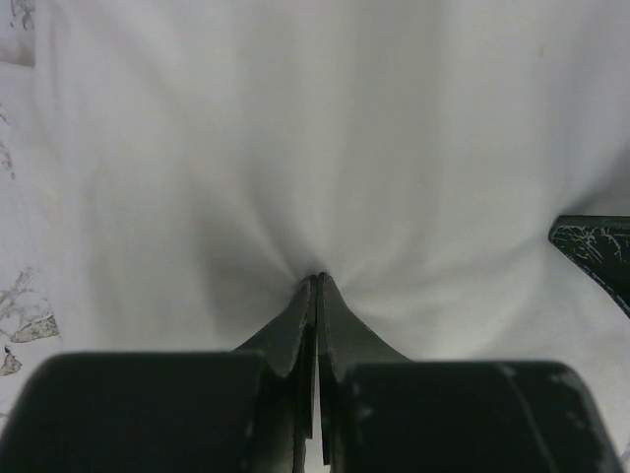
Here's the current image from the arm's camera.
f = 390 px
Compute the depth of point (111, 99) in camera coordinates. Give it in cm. About 11.9cm
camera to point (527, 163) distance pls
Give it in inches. About 5.8in
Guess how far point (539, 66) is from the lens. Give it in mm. About 138mm
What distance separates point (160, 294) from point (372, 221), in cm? About 8.1cm
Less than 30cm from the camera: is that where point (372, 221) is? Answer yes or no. Yes
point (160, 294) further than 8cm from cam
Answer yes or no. Yes
